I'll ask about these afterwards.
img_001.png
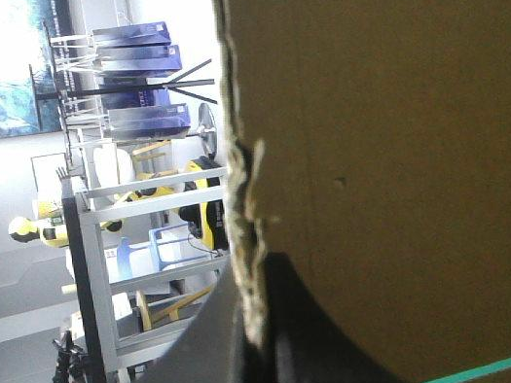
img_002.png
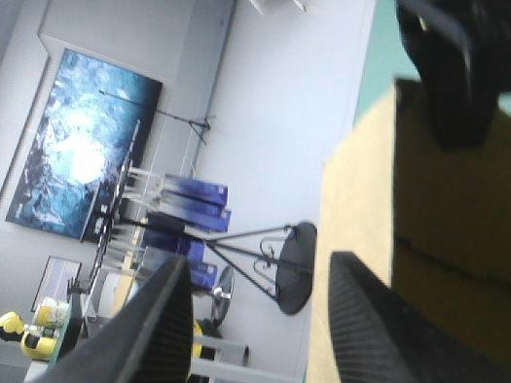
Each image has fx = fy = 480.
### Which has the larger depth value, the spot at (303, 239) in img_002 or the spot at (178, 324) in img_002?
The spot at (303, 239) in img_002, it's more distant.

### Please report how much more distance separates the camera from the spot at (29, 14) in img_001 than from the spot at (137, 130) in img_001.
Roughly 9.0 ft.

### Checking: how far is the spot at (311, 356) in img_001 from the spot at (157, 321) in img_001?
That's roughly 12.9 ft.

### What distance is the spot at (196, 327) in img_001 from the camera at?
That's 0.3 ft.

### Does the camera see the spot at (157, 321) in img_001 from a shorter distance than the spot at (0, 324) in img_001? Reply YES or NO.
YES

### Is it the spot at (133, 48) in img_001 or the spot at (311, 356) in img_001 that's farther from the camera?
The spot at (133, 48) in img_001 is the more distant one.

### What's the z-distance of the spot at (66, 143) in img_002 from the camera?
18.3 ft, roughly.

